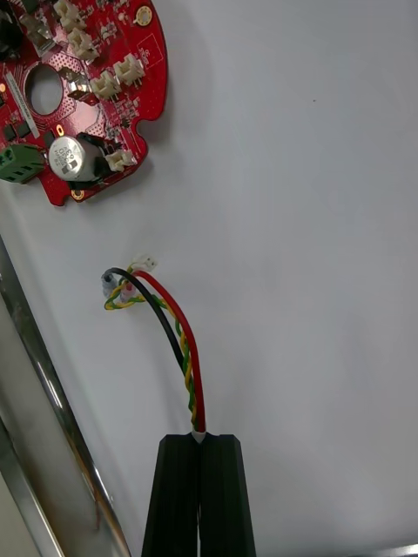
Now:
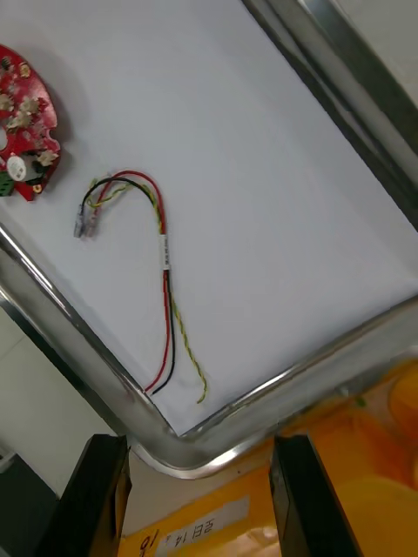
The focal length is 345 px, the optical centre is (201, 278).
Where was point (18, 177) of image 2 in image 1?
[64, 172]
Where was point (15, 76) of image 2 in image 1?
[121, 16]
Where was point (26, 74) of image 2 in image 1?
[142, 22]
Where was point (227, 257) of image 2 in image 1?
[324, 393]
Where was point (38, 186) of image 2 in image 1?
[81, 192]
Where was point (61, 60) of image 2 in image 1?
[196, 27]
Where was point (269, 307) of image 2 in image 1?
[352, 477]
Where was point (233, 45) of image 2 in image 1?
out of view
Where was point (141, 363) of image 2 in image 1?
[132, 487]
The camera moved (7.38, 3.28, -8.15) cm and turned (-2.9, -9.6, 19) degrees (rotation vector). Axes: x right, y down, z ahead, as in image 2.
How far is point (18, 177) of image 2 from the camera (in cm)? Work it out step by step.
In image 1: (64, 172)
Lens distortion: small
Corrected for the turn = (64, 172) rotated by (2.9, 9.6, -19) degrees = (97, 199)
Shift in x = 97 − 18 = 79 px
Pixels from centre = 97 − 201 = -104 px
Depth = (focal length × move right − pixels from centre × move ahead) / shift = (345 × 7.38 − (-104) × (-8.15)) / 79 = (2546.1 − 847.6) / 79 = 1698.5 / 79 = 21.5 cm
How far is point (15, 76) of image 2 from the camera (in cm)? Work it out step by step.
In image 1: (121, 16)
Lens distortion: too large to triangulate
Estimated depth ≈ 20.5 cm
